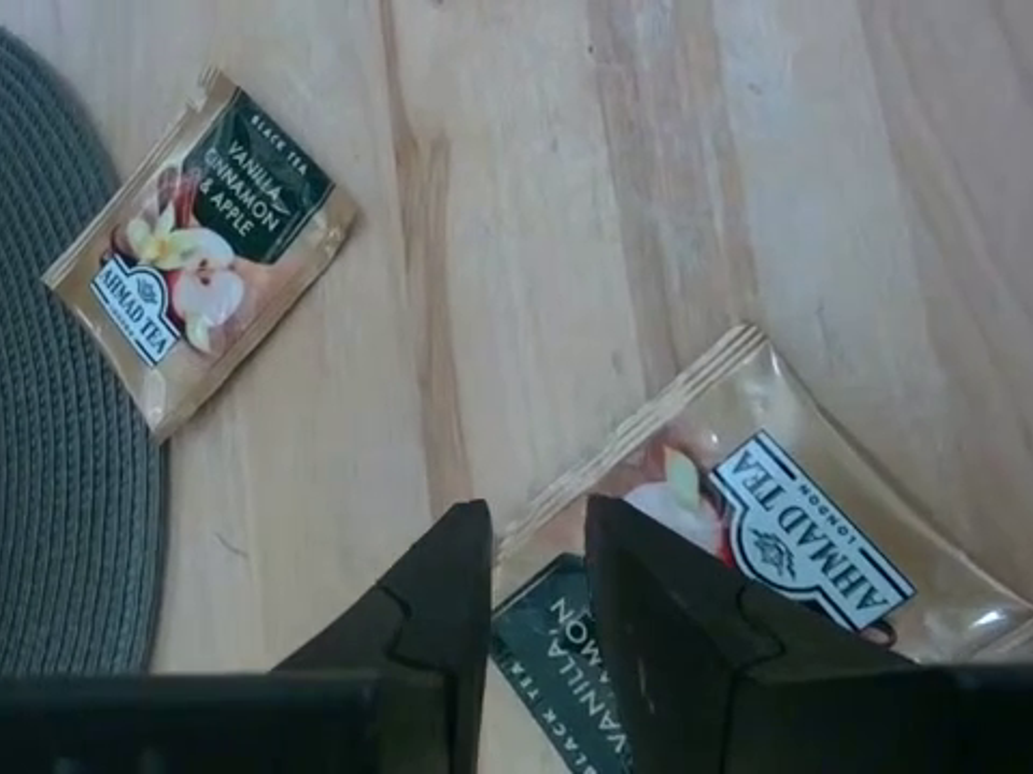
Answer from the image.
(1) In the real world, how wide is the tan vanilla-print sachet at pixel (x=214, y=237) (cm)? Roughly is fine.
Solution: 7 cm.
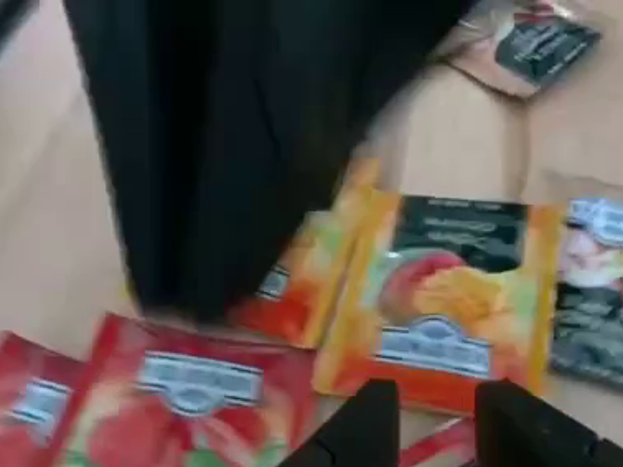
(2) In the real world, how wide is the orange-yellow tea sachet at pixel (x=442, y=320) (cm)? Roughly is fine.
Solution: 6 cm.
